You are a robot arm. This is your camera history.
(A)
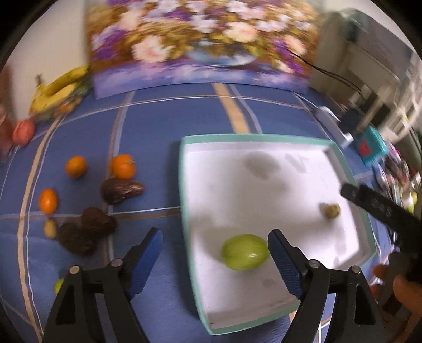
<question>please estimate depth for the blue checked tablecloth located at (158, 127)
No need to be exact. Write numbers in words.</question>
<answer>Twenty-four centimetres</answer>
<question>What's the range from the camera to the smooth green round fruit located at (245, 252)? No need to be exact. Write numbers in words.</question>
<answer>Fourteen centimetres</answer>
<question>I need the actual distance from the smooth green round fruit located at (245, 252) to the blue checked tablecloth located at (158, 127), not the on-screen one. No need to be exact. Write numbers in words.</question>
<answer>Twenty-two centimetres</answer>
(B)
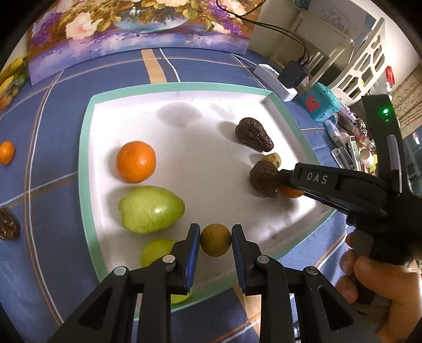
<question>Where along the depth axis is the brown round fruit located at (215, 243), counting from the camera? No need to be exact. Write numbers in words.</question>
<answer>Eleven centimetres</answer>
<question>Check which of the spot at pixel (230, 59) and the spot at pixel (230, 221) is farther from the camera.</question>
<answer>The spot at pixel (230, 59)</answer>
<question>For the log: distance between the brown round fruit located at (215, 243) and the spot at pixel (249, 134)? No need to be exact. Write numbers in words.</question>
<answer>Fourteen centimetres</answer>
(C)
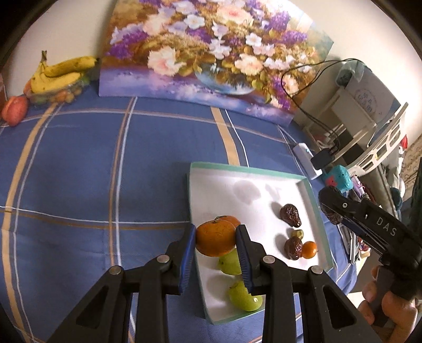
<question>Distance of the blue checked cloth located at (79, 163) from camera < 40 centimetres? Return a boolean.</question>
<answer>True</answer>
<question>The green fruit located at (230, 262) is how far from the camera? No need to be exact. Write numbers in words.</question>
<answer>Eighteen centimetres</answer>
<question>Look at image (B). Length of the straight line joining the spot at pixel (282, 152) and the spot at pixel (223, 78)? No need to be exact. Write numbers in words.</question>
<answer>Eighteen centimetres</answer>
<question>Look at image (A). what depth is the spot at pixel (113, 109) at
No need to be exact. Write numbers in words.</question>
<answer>Twenty-six centimetres</answer>
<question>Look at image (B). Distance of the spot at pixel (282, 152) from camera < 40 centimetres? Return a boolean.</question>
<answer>True</answer>
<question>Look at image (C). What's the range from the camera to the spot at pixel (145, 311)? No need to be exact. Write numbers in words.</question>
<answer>Four centimetres</answer>
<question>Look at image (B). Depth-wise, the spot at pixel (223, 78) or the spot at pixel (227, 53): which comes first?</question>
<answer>The spot at pixel (223, 78)</answer>
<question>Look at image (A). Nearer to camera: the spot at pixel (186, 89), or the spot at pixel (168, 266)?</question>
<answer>The spot at pixel (168, 266)</answer>
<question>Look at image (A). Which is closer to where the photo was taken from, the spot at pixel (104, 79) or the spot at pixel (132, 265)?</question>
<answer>The spot at pixel (132, 265)</answer>
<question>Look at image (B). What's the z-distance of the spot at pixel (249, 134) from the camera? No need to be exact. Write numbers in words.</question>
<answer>Nineteen centimetres</answer>
